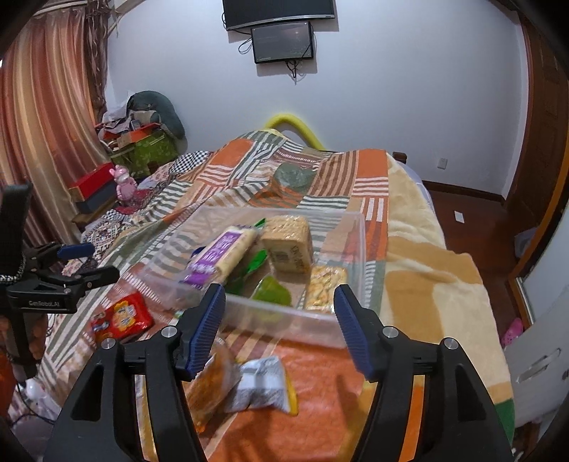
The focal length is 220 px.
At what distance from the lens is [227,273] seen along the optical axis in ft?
0.723

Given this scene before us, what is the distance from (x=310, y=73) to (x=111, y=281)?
1565 millimetres

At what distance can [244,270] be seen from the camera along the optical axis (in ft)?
0.877

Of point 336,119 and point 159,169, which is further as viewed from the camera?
point 336,119

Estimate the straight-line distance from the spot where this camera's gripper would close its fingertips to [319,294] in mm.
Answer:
114

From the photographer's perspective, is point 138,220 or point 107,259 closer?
point 107,259

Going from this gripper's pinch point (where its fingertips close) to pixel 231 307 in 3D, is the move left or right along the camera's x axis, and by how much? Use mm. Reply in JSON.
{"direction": "left", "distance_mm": 46}

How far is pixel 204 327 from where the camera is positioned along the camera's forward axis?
0.270 ft

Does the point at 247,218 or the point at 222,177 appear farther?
the point at 222,177

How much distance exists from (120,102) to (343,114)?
6.015ft

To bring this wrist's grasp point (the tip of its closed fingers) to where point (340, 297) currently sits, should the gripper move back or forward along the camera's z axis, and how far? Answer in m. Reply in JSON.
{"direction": "back", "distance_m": 0.024}

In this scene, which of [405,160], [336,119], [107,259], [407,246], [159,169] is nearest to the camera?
[407,246]

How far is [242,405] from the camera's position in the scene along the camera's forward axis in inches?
6.03

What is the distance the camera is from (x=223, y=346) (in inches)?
6.51

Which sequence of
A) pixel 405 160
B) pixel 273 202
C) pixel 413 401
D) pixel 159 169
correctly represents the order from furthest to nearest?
pixel 159 169 > pixel 405 160 > pixel 273 202 > pixel 413 401

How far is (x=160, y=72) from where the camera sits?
1.251 meters

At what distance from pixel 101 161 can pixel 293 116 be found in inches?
62.89

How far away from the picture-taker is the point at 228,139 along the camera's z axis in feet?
5.316

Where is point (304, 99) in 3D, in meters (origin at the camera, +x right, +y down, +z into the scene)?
(0.187, -0.950, 1.308)

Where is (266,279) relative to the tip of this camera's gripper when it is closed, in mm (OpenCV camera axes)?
(-13, 11, 108)

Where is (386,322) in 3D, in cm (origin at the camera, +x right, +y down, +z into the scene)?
(12.3, 9.8, 21.5)

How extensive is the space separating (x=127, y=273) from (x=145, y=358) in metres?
0.370

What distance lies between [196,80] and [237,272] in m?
1.718

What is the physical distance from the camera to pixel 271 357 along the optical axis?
192 millimetres

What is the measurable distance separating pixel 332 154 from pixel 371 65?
92.1 centimetres

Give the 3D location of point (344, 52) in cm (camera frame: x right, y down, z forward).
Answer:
(43.4, -120.4, 101.1)

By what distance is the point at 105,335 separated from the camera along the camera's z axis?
22.0cm
